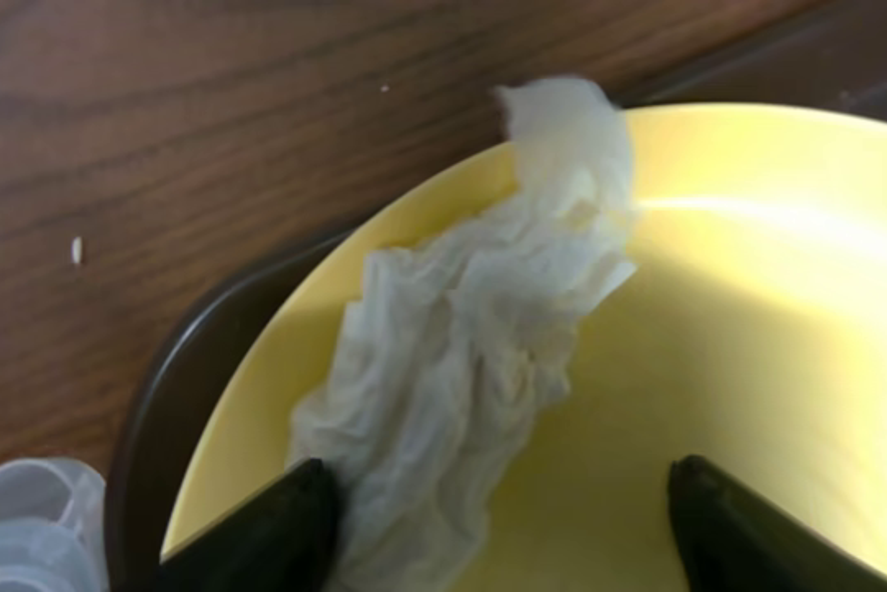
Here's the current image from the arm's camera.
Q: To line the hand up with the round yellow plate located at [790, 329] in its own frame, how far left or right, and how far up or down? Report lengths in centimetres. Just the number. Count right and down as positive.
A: (5.7, -2.2)
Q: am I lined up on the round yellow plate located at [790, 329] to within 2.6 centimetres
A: No.
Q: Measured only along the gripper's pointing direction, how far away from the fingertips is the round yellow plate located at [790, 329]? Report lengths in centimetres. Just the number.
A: 1.8
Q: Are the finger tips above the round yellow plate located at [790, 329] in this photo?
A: No.
